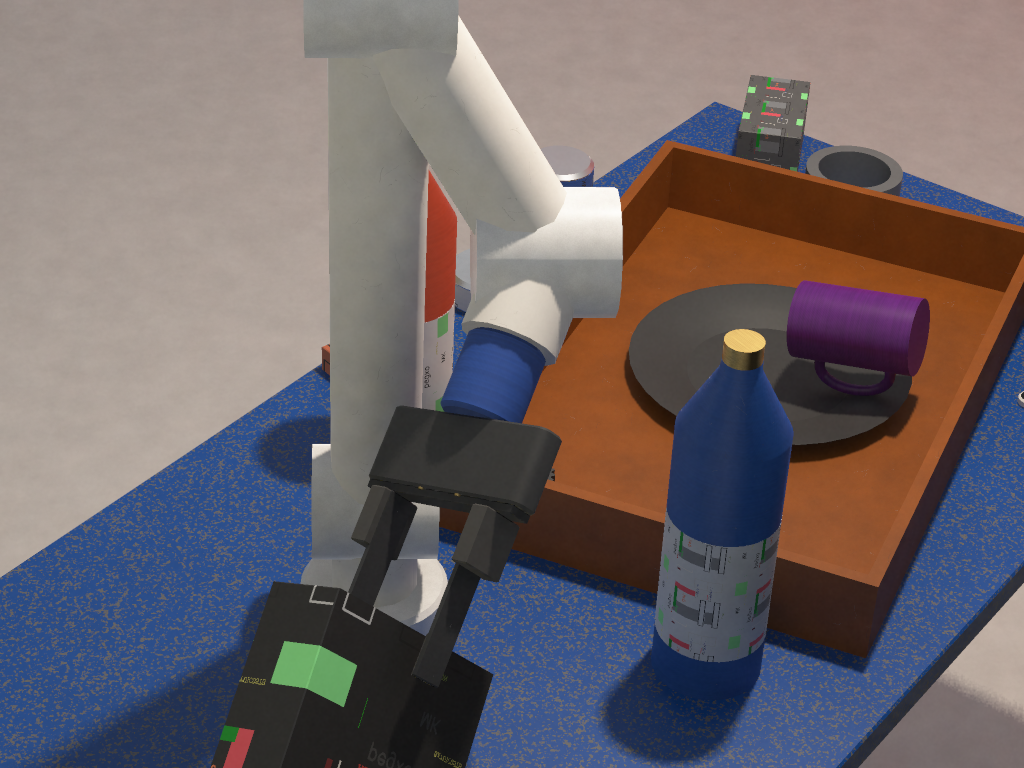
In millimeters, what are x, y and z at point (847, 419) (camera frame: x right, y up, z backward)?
(306, -32, -2079)

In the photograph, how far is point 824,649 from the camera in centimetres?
184.2

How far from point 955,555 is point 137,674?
69.6 cm

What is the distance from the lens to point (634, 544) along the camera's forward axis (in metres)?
1.872

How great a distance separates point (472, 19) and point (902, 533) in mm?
2898

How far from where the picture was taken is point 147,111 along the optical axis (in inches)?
166.24

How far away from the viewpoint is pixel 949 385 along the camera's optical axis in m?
2.151

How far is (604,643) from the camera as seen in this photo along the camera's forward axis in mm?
1837

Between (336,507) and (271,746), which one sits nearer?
(271,746)

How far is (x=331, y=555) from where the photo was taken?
69.74 inches

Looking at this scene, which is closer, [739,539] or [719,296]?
[739,539]

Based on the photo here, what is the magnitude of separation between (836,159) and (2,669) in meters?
1.084

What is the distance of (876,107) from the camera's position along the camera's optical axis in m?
4.353

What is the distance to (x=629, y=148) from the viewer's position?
13.723 ft

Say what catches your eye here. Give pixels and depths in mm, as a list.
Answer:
- box (773, 121): 2415 mm

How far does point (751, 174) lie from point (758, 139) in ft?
0.250

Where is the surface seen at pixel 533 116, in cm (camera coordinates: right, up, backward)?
(4.0, 50.1, -426.8)
